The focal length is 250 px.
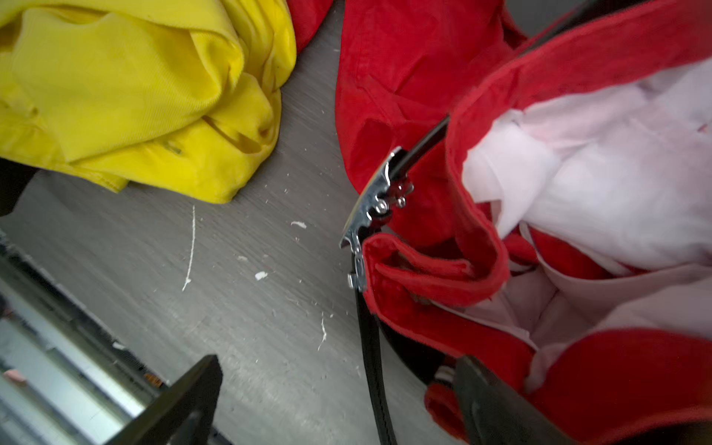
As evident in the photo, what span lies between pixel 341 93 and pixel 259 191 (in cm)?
12.4

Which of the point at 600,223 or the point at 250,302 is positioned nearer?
the point at 600,223

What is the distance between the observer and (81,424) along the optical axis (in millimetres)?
205

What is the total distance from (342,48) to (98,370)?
1.179 feet

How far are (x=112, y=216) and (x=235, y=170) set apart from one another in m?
0.14

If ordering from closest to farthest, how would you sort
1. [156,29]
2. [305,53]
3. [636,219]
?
[636,219]
[156,29]
[305,53]

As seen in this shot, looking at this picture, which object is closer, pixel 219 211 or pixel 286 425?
pixel 286 425

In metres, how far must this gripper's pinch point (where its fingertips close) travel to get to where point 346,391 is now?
0.15

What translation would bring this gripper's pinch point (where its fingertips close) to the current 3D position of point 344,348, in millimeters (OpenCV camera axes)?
(0, 56, 133)

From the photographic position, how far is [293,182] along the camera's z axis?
0.857ft

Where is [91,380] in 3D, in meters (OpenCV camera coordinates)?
(-0.216, 0.125, 0.212)

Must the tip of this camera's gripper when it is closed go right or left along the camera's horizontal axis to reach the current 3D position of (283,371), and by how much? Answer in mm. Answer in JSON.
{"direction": "left", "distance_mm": 54}

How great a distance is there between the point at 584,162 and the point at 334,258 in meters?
0.19

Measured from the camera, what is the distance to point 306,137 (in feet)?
0.90

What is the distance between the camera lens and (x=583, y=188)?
0.13 m

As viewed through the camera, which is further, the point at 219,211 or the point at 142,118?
the point at 219,211

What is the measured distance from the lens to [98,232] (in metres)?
0.24

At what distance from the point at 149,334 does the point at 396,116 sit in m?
0.29

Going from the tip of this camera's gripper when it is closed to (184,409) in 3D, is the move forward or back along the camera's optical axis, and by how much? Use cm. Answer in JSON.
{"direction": "back", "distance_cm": 3.1}

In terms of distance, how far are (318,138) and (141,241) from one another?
0.20 metres

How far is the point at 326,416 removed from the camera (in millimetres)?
216

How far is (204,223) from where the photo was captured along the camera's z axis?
0.25 meters

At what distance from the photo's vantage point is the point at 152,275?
233 mm

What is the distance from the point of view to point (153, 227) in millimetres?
243

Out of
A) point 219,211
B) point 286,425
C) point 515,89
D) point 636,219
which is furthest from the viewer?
point 219,211

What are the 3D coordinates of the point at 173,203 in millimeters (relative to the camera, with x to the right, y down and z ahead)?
(-170, -20, 248)

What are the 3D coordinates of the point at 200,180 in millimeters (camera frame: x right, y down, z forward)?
(-118, -34, 204)
